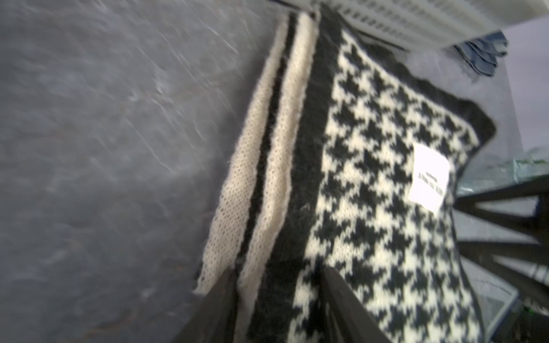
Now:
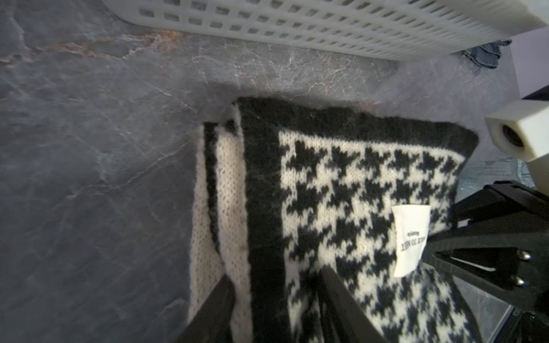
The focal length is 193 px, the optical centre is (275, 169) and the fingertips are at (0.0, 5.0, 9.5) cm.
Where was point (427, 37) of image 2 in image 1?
[439, 18]
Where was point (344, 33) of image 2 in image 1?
[368, 2]
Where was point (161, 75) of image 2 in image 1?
[212, 17]
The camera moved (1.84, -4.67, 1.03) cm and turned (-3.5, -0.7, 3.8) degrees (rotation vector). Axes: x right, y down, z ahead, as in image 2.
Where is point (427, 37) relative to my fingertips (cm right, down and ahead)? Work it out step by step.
In image 1: (439, 18)
Lens distortion: small
With the camera's turn undone = (439, 18) rotated by (3.5, 0.7, -3.8) degrees = (441, -15)
Disparity in y = -15 - 37 = -52 px
Pixels from centre = -15 - 169 = -184 px
Depth = (focal length * move down - pixels from centre * move ahead) / disparity = (193 * (-4.67) - (-184) * 1.03) / (-52) = (-901.31 - (-189.52)) / (-52) = -711.79 / (-52) = 13.7 cm
Right of the camera: about 10.8 cm
Down from the camera: about -8.8 cm
From the fingertips = (right, down, depth) - fingertips = (10.8, -8.8, 13.7) - (0.0, 5.0, 9.5) = (10.8, -13.8, 4.2) cm
Would the fingertips close on that exact spot? no
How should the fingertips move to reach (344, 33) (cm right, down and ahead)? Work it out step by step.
In image 1: (368, 2)
Lens distortion: small
With the camera's turn undone = (368, 2) rotated by (3.5, 0.7, -3.8) degrees = (364, -27)
Disparity in y = -27 - 33 = -60 px
Pixels from centre = -27 - 169 = -196 px
Depth = (focal length * move down - pixels from centre * move ahead) / disparity = (193 * (-4.67) - (-196) * 1.03) / (-60) = (-901.31 - (-201.88)) / (-60) = -699.43 / (-60) = 11.7 cm
Right of the camera: about 4.1 cm
Down from the camera: about -7.8 cm
From the fingertips = (right, down, depth) - fingertips = (4.1, -7.8, 11.7) - (0.0, 5.0, 9.5) = (4.1, -12.8, 2.2) cm
Would the fingertips close on that exact spot? no
